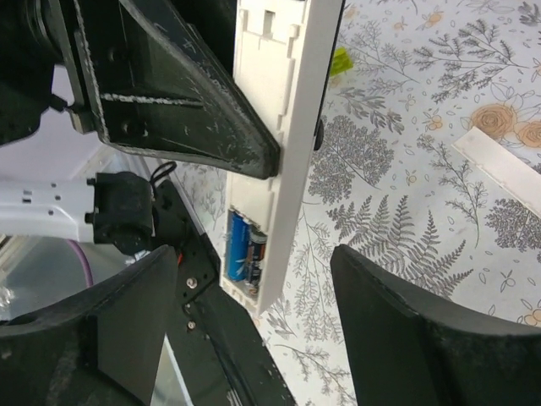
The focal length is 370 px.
**Question:** Report fingertip-to-flat white strip @ (537, 190) range. Use a full sentence.
**Answer:** From the end effector fingertips to the flat white strip @ (537, 190) it is 0.308 m.

**Question:** Give a pixel on the remote, and its distance along the optical axis in meters.
**Answer:** (285, 144), 0.131 m

